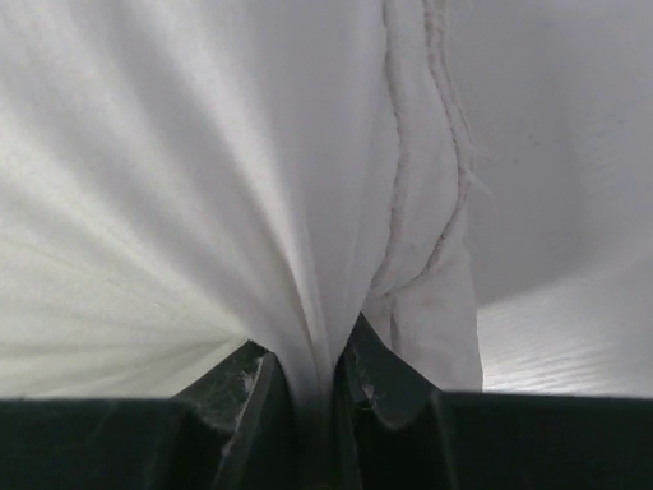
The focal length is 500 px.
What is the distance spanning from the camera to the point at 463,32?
8.59 inches

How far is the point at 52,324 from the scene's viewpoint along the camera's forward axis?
0.184 meters

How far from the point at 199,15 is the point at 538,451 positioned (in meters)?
0.172

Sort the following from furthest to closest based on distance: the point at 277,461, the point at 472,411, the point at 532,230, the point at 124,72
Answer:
1. the point at 532,230
2. the point at 124,72
3. the point at 277,461
4. the point at 472,411

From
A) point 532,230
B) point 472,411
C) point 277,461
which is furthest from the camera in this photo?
point 532,230

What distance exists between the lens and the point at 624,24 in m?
0.202

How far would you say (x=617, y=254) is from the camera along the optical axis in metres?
0.230

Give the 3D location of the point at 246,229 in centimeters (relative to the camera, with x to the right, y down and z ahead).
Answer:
(-2.1, -0.4, 13.4)

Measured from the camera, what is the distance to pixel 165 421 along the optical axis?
0.035 m

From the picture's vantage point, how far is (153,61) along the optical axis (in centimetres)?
17.0

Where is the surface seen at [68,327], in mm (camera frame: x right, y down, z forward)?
(-95, 31, 182)

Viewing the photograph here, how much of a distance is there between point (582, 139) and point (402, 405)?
19.1 cm

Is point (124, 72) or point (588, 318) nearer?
point (124, 72)

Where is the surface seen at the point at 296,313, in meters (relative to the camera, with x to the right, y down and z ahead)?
(-0.007, 0.017, 0.119)

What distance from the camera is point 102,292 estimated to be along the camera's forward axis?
173 mm

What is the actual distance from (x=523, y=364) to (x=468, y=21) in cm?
16.9

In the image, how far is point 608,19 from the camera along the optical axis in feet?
0.669

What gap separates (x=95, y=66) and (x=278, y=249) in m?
0.108

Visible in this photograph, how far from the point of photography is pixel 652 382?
0.229 metres

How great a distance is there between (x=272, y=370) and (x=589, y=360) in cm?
20.9

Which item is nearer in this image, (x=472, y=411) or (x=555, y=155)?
(x=472, y=411)

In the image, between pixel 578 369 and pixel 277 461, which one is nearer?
pixel 277 461

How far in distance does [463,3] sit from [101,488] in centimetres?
23.3
